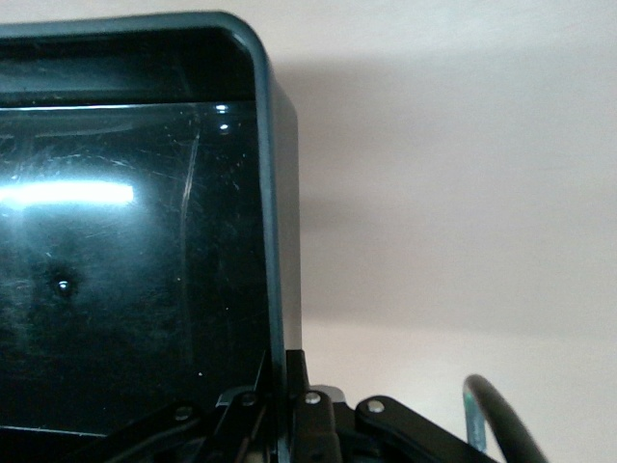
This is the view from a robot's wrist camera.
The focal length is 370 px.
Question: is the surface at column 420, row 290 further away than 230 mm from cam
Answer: Yes

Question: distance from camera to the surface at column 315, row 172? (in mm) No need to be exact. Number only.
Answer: 339

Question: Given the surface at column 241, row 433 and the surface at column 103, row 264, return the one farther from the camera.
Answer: surface at column 103, row 264

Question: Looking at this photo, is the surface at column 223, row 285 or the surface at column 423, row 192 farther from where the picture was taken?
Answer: surface at column 423, row 192

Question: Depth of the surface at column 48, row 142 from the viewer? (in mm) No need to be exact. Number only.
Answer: 221

